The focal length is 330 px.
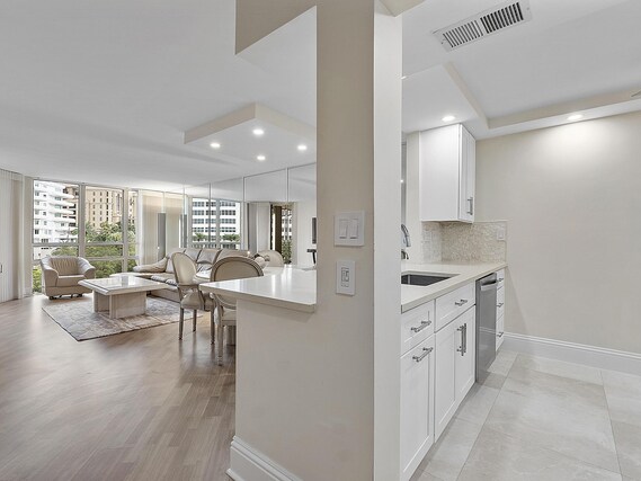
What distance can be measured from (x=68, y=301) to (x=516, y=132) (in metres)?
7.25

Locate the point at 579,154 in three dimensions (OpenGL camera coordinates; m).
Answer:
(2.39, 0.79, -3.14)

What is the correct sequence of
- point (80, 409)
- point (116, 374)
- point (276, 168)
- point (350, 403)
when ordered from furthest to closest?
point (276, 168)
point (116, 374)
point (80, 409)
point (350, 403)

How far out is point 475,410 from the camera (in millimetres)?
2241

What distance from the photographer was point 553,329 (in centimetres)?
325

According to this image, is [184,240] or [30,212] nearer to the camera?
[30,212]

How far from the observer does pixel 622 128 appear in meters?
2.97

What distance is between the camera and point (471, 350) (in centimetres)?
234

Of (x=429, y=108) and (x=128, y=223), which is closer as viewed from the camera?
(x=429, y=108)

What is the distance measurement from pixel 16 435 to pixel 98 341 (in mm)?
1824

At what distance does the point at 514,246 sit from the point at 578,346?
105 cm

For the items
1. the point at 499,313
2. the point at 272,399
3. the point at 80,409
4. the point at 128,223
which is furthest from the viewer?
the point at 128,223

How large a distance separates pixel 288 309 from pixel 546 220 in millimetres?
3066

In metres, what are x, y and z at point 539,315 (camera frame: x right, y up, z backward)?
(2.14, -0.74, -3.32)

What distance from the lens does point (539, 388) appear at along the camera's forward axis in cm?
260

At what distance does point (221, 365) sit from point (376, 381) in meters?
2.22

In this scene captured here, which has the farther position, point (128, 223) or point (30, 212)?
point (128, 223)

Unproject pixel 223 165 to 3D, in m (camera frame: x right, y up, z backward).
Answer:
(-1.60, 1.24, -5.28)

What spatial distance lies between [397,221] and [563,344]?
2.98m

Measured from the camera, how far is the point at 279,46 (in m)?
1.53

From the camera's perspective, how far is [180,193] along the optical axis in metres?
8.31

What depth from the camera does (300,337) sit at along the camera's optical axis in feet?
4.35

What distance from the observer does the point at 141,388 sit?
2458 mm
